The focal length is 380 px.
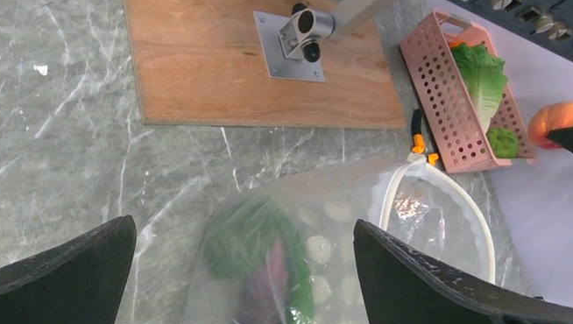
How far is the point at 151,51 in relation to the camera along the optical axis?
1.332 feet

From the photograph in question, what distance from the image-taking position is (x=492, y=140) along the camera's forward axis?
0.722 m

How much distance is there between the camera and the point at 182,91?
0.412 metres

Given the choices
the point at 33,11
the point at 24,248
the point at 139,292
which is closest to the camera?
the point at 24,248

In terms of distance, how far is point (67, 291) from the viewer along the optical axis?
0.301ft

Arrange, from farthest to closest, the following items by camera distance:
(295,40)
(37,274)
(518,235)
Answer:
1. (518,235)
2. (295,40)
3. (37,274)

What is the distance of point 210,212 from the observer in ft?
1.310

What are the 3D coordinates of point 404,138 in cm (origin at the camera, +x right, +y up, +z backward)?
(19.8, 3.9, -65.9)

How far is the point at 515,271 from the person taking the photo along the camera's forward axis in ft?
2.436

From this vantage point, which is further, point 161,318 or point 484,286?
point 161,318

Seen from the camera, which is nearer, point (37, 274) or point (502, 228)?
point (37, 274)

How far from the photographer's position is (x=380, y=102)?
629 mm

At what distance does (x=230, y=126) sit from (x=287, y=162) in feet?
0.289

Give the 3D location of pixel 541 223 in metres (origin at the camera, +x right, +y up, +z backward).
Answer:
(0.493, -0.121, -0.760)

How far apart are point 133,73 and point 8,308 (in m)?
0.367

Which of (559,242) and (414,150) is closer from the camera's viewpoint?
(414,150)

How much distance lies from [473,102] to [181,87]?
0.486 meters

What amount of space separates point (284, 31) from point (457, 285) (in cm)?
48.3

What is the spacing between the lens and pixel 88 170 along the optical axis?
1.110ft

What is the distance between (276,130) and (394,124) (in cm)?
24.0

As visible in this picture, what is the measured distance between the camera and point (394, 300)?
0.105 meters

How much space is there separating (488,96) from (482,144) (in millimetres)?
93

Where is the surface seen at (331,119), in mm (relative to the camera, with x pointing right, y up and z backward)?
(63, 60, -546)
